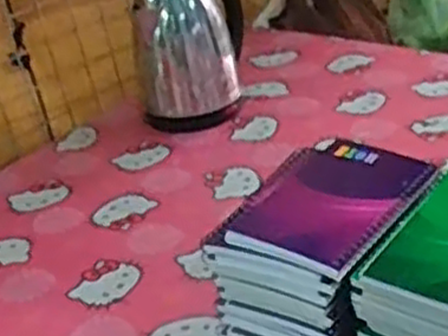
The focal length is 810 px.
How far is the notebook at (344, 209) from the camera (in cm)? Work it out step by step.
Edges: (226, 241), (436, 168)
Actual span ≈ 14.4 cm
Span in pixels = √((436 − 226)² + (241 − 168)²) = 222 px
Depth = focal length × actual span / span in pixels = 810 × 14.4 / 222 = 52.5 cm
